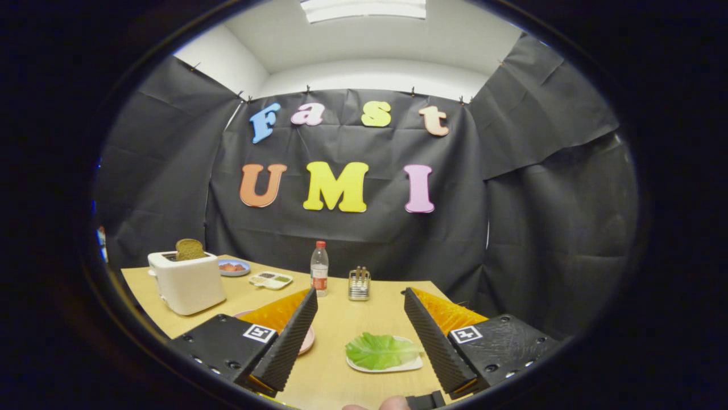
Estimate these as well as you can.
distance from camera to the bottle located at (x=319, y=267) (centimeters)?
57.3
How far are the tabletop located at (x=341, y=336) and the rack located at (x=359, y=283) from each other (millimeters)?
273
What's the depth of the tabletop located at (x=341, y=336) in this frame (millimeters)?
323
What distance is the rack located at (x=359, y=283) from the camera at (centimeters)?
59.1
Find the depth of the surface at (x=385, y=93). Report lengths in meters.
1.072
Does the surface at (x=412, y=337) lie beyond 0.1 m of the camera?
yes
